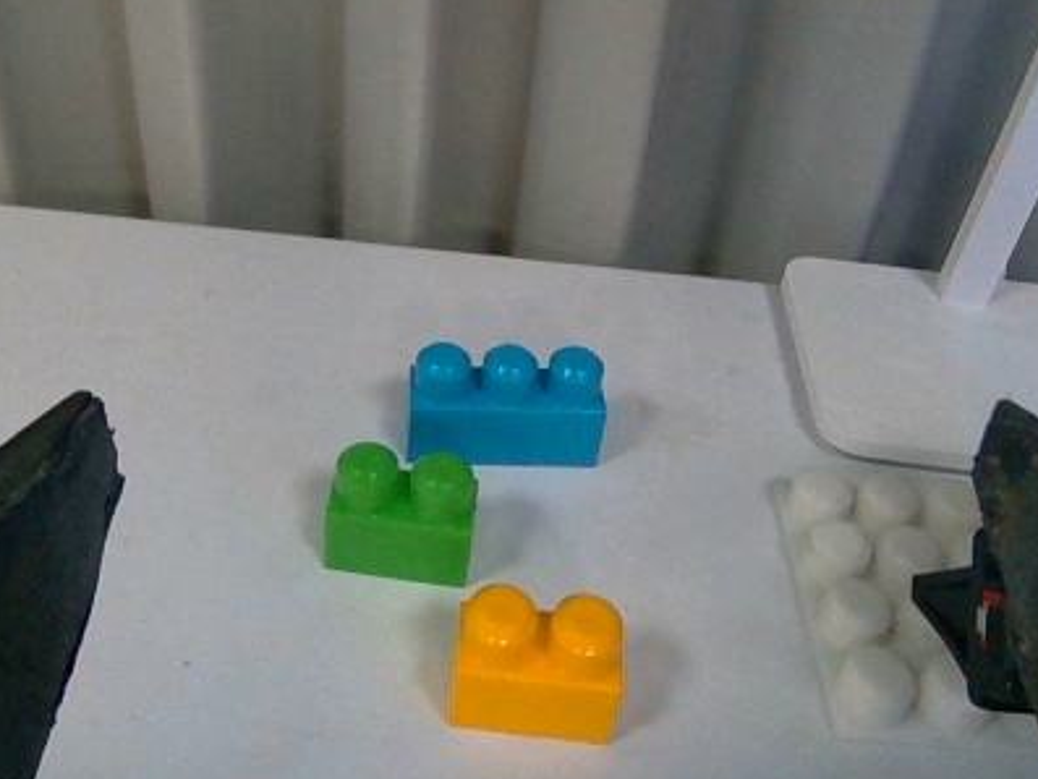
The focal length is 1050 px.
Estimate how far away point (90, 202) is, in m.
0.774
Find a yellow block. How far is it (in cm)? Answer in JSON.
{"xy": [534, 673], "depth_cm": 38.2}
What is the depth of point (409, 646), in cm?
43.0
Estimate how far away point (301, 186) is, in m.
0.750
